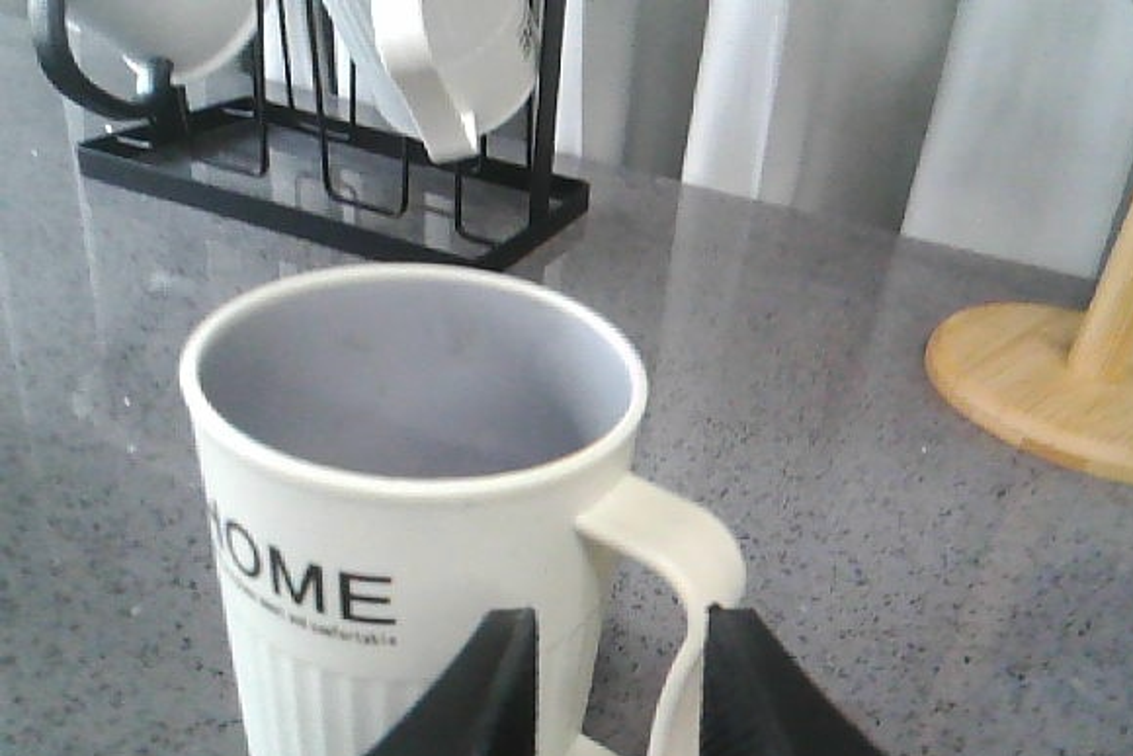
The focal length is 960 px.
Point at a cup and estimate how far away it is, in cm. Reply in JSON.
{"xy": [415, 428], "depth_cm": 22.4}
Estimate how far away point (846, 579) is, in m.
0.30
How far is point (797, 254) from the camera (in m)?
0.52
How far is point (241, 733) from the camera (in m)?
0.23
